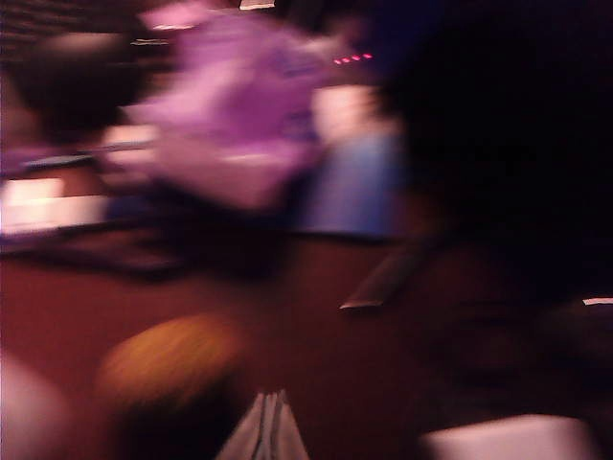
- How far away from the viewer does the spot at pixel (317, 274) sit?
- 32.5 cm.
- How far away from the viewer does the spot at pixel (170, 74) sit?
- 37.1 cm.
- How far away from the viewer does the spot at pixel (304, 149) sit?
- 30.5 cm.
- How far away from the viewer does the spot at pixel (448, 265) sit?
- 34.1 cm.
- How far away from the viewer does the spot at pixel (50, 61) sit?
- 34.9 cm.
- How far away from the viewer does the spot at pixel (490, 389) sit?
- 29.8 cm.
